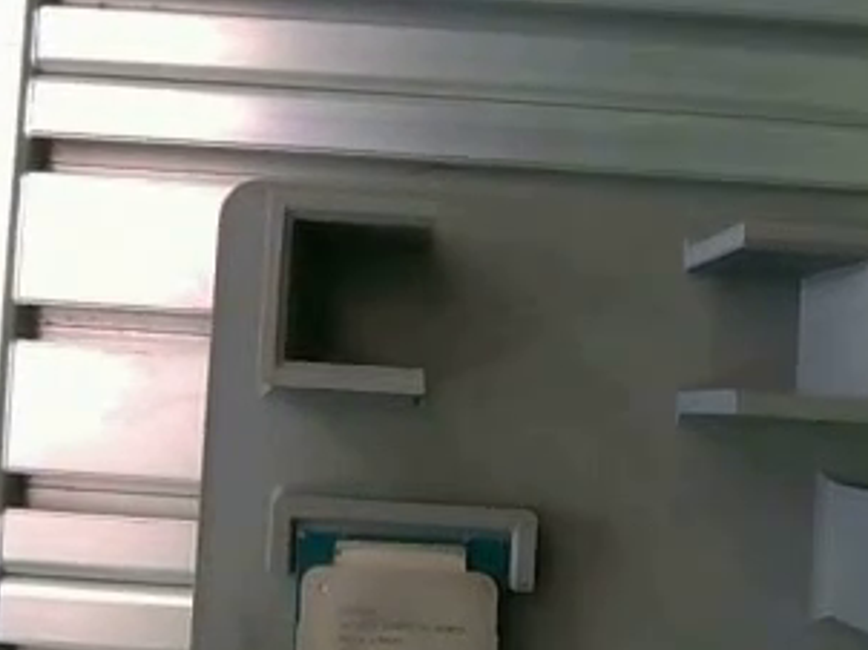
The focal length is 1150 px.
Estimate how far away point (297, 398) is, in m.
0.26
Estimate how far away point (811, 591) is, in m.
0.26
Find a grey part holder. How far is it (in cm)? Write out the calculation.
Location: (843, 358)
Edge pixels: (787, 417), (796, 225)
Span in pixels = √((796 − 787)² + (417 − 225)²) = 192 px
Actual span ≈ 3.8 cm
Distance from the camera = focal length × actual span ÷ span in pixels = 1150 × 3.8 ÷ 192 = 22.8 cm
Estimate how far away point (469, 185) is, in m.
0.27
